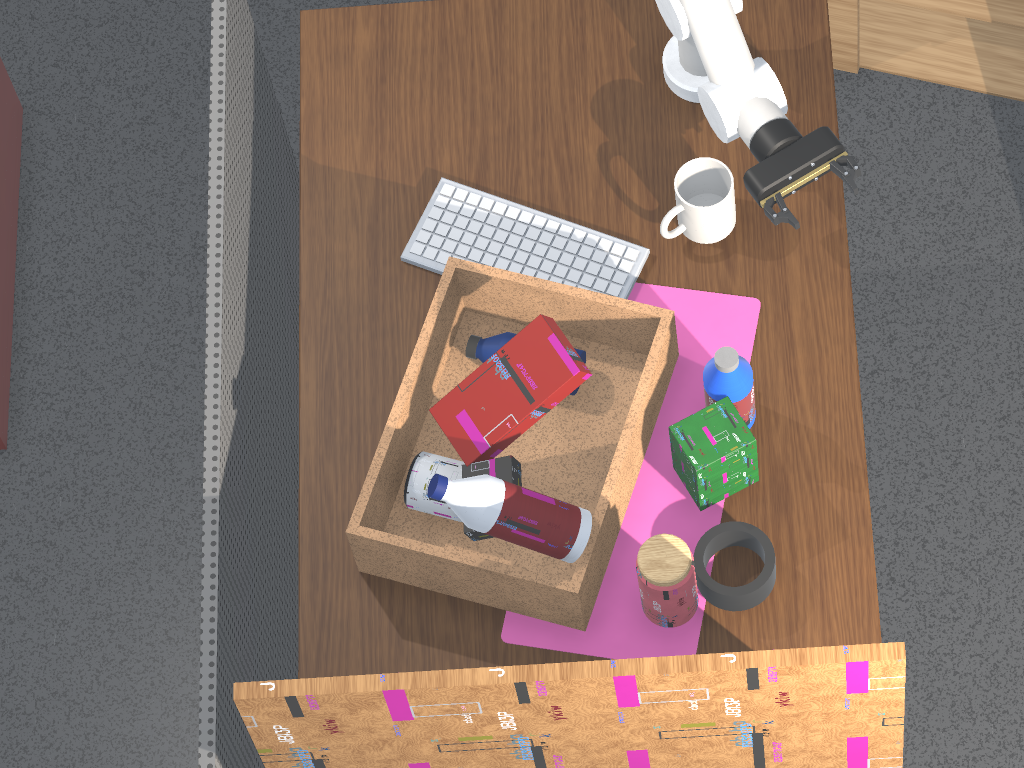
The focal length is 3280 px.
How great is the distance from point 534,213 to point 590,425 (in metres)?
0.32

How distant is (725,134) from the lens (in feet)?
13.92

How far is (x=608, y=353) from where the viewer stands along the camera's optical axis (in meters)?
4.23

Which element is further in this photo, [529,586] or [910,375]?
[910,375]

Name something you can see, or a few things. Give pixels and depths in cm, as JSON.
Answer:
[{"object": "box", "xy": [714, 453], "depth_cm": 402.2}]

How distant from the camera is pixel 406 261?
4.32 m

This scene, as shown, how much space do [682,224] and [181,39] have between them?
161.7 centimetres

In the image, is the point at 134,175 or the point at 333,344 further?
the point at 134,175

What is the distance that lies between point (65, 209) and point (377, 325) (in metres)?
1.36

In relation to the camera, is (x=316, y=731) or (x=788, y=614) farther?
(x=788, y=614)

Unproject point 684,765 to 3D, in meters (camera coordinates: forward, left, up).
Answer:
(3.859, -0.203, -0.449)

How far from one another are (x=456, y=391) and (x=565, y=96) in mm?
540

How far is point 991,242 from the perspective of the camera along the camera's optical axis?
5.31 meters

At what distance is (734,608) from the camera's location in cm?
404.6

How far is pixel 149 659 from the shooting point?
5118mm

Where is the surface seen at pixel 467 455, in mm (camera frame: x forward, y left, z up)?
(4061, 55, -89)

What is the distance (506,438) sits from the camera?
4.06 metres

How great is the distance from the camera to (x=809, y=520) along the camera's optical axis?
4101 millimetres
